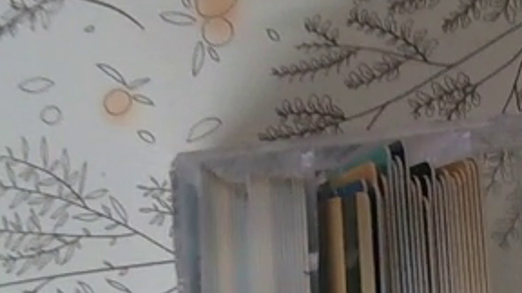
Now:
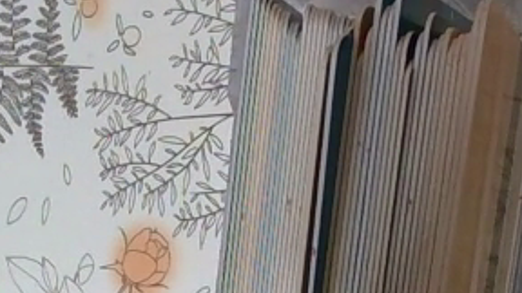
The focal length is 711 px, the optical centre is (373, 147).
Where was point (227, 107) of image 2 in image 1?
[52, 270]
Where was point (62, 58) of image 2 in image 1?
out of view
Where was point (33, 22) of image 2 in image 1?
out of view
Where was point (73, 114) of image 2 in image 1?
out of view
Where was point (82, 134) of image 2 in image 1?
out of view
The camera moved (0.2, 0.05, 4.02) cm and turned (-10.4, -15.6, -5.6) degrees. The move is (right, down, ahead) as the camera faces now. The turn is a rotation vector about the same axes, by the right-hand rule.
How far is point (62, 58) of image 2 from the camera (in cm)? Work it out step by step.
Same point in image 1: out of view, so can't triangulate
Depth by eye ≈ 21.7 cm
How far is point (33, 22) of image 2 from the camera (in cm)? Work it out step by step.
Same point in image 1: out of view, so can't triangulate
Depth by eye ≈ 22.2 cm
